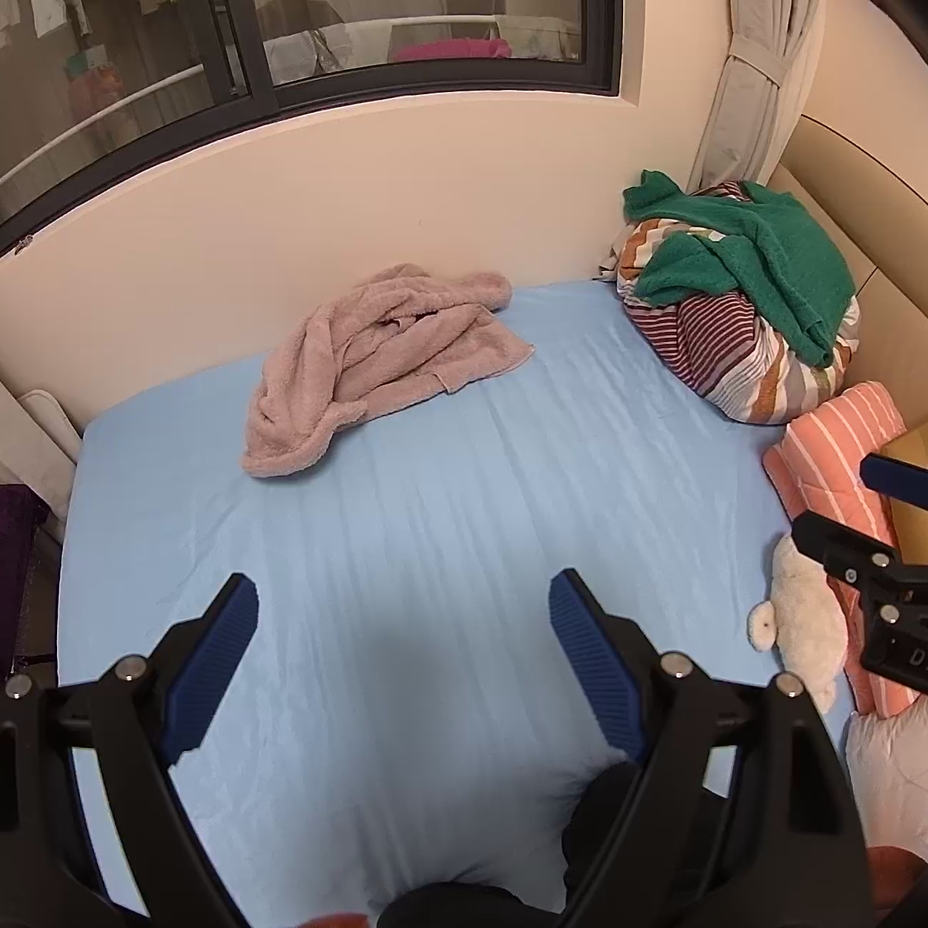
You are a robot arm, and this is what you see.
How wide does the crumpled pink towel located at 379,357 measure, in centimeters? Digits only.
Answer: 23.7
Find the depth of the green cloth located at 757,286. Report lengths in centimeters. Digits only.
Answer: 56.6
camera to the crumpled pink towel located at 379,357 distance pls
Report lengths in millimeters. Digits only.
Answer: 776
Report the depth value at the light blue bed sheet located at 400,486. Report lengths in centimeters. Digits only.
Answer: 71.8
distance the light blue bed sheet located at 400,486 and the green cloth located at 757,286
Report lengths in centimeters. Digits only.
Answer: 78.3
